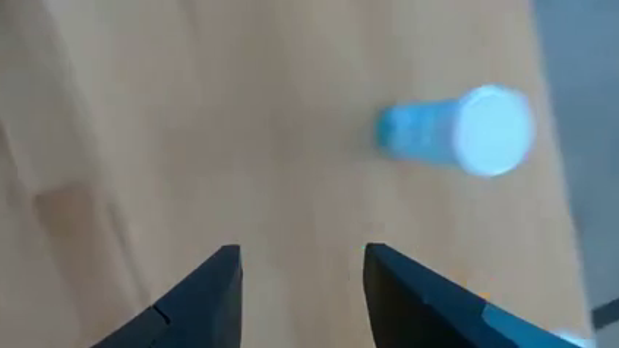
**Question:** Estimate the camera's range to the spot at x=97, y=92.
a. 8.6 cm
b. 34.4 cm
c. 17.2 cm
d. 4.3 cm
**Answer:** c

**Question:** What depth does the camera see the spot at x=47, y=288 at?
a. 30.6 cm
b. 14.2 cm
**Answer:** a

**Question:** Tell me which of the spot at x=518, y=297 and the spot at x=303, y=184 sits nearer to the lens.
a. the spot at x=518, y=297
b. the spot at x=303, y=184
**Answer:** b

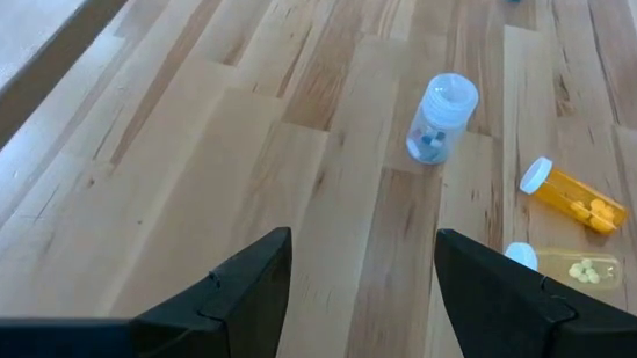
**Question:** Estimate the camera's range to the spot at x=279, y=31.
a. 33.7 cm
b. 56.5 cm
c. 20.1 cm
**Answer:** a

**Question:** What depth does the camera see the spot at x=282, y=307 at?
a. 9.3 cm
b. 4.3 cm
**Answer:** a

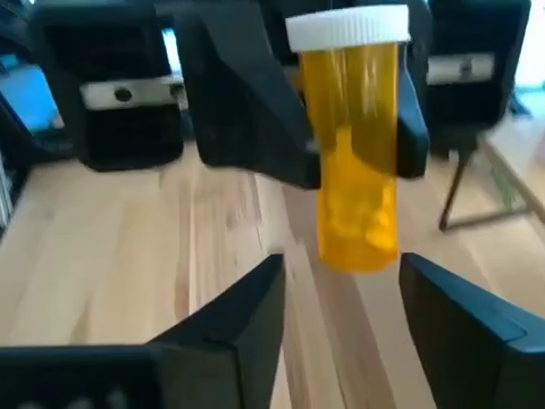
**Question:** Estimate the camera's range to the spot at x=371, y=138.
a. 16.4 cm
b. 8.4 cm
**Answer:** b

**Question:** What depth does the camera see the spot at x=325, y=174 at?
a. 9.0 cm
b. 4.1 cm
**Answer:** a

